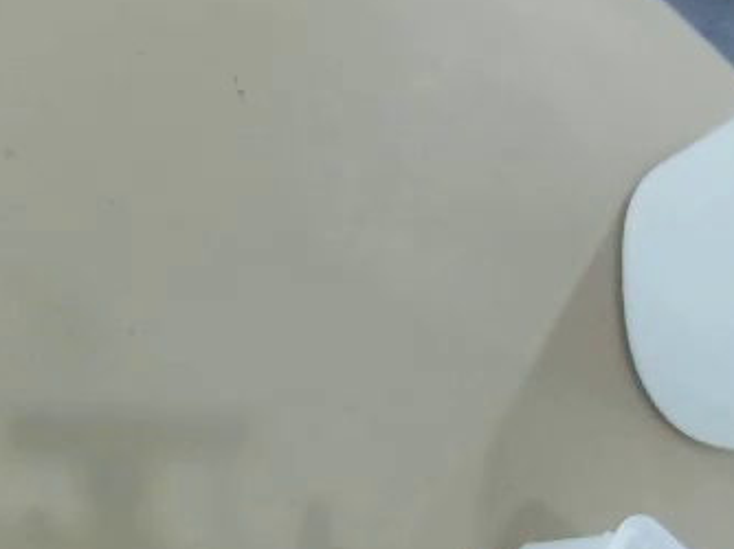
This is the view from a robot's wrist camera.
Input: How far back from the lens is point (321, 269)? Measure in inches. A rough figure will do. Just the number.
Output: 11
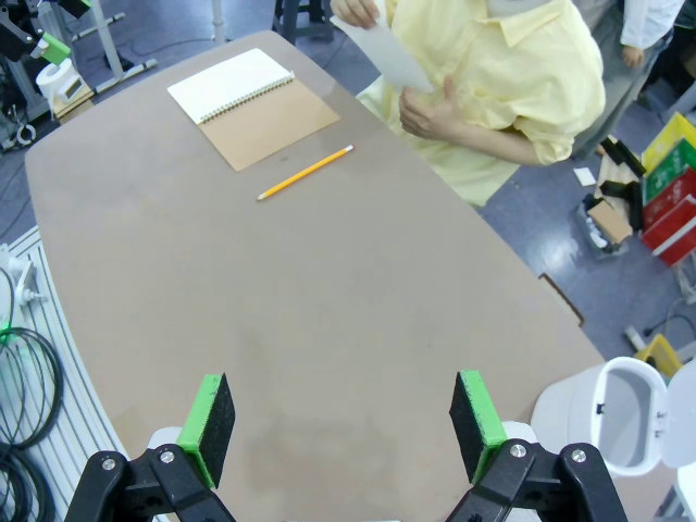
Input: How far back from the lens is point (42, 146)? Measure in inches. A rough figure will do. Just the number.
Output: 23
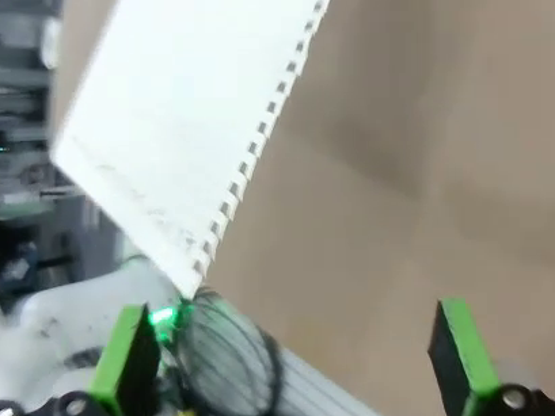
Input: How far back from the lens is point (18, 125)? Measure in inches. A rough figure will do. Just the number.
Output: 88
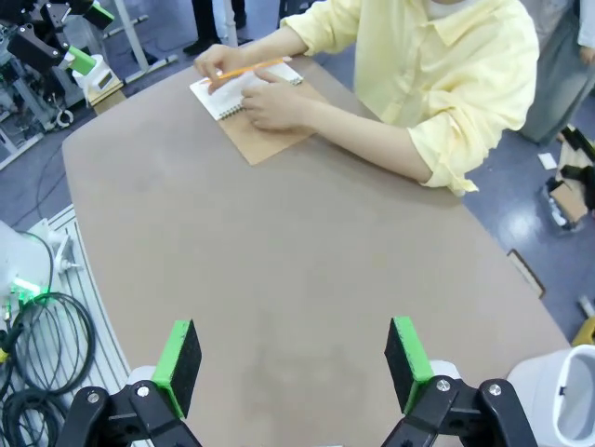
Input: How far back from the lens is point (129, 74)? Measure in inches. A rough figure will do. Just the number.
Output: 85
